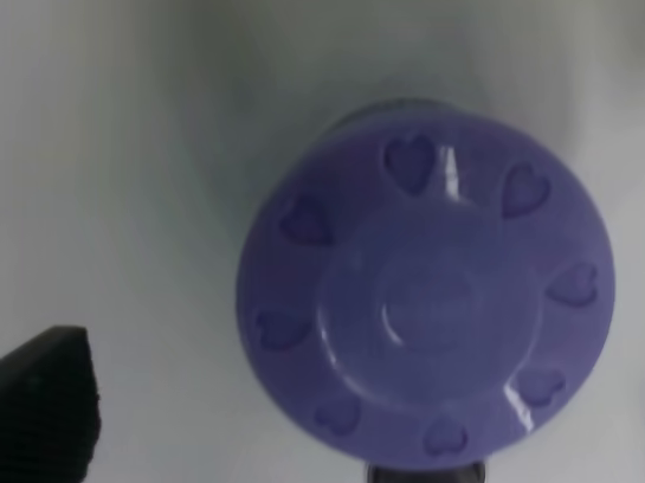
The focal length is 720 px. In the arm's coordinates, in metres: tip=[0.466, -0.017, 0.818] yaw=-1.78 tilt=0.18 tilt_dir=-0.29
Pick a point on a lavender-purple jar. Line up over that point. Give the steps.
Lavender-purple jar: at (425, 298)
Going straight down, the gripper lands at: (390, 343)
Offset right in the picture ≈ 0.006 m
Offset up in the picture ≈ 0.009 m
Picture right, in the arm's axes = (cos(yaw), sin(yaw)) = (cos(-1.78), sin(-1.78)) = (-0.208, -0.978)
Picture up, in the arm's axes = (-sin(yaw), cos(yaw)) = (0.978, -0.208)
Move = offset right × picture right + offset up × picture up = 0.006 × (-0.208, -0.978) + 0.009 × (0.978, -0.208) = (0.008, -0.008) m
Goal = tip + move = (0.466, -0.017) + (0.008, -0.008) = (0.474, -0.025) m
Length of the move = √(0.008² + (-0.008)²) = 0.011 m
Lined up before the move (within 0.02 m)? 0.011 < 0.02, so yes
